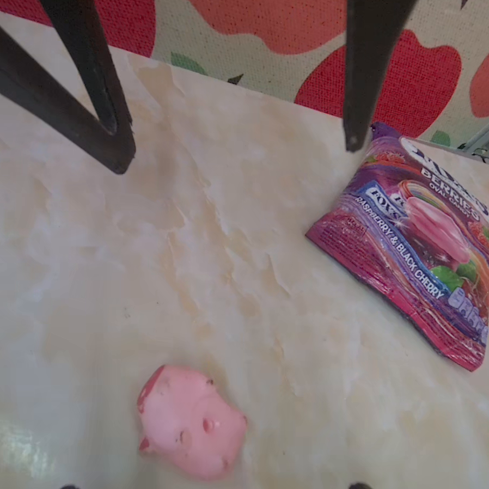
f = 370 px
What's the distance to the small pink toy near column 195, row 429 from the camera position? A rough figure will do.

It's 13 centimetres away.

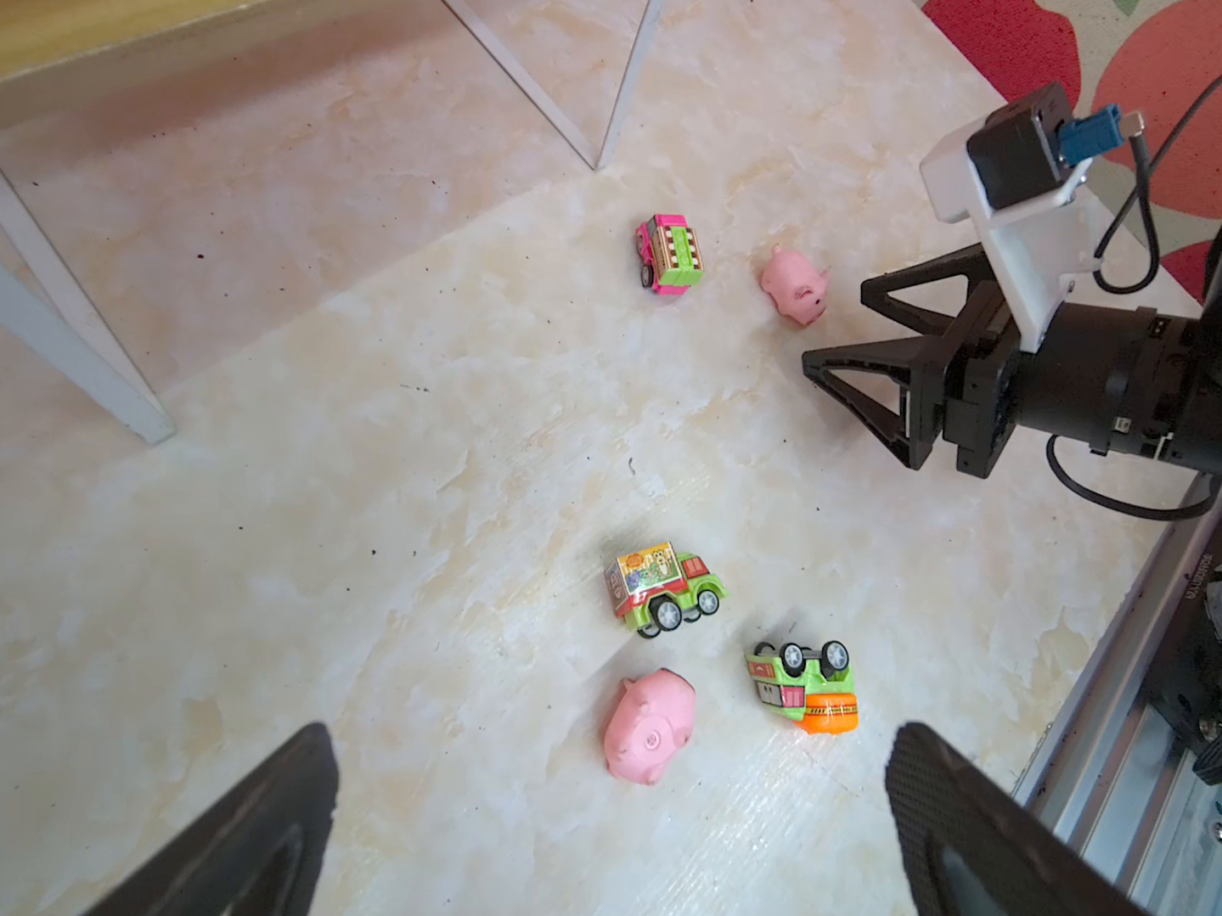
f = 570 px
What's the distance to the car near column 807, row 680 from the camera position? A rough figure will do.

It's 27 centimetres away.

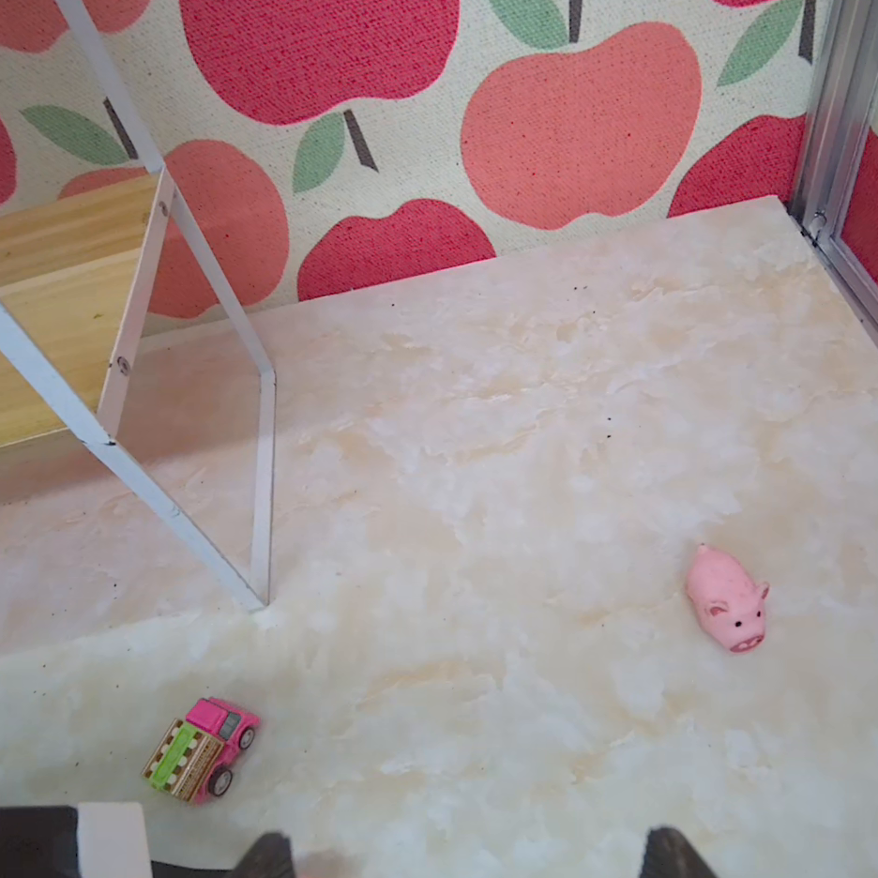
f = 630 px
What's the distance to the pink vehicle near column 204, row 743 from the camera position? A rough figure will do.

It's 31 centimetres away.

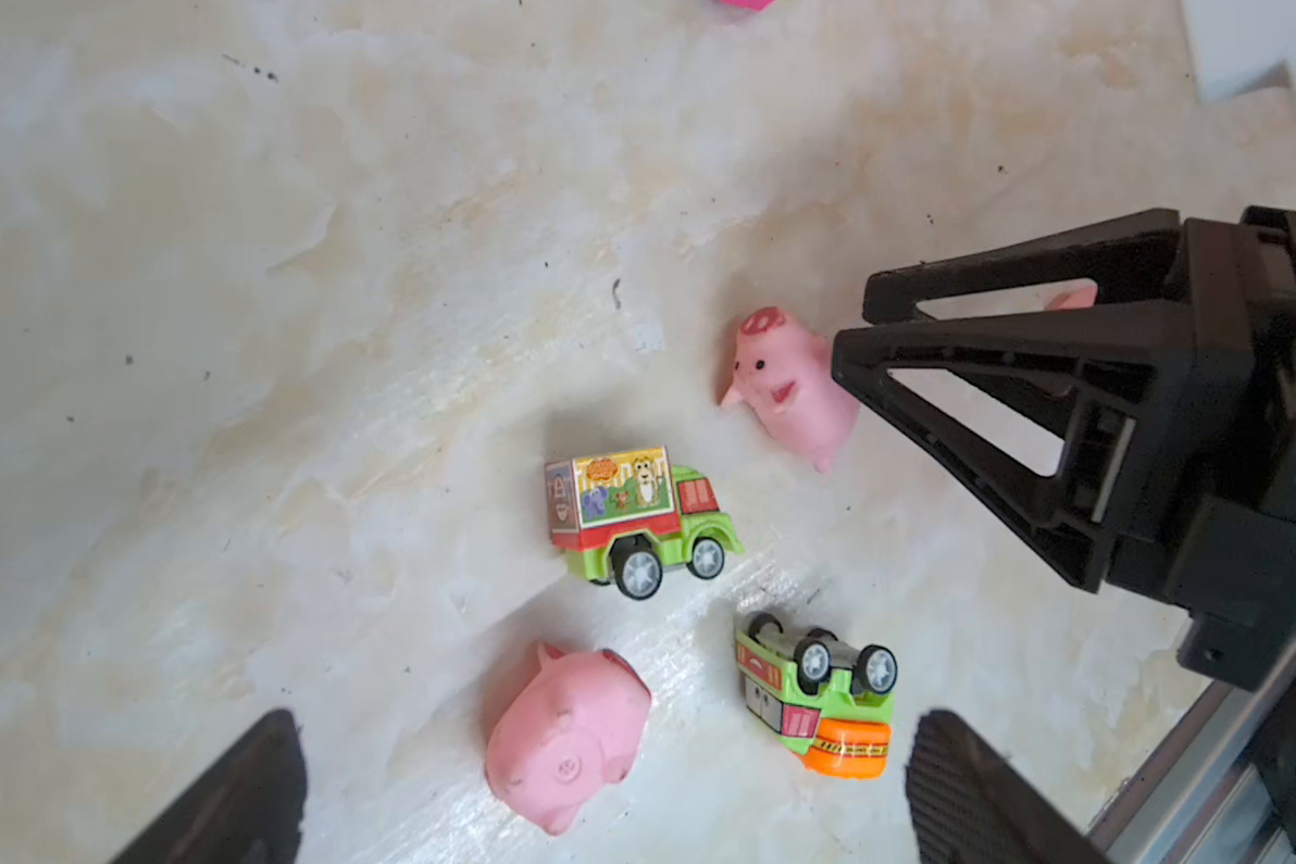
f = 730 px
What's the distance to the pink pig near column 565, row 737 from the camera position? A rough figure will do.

It's 19 centimetres away.

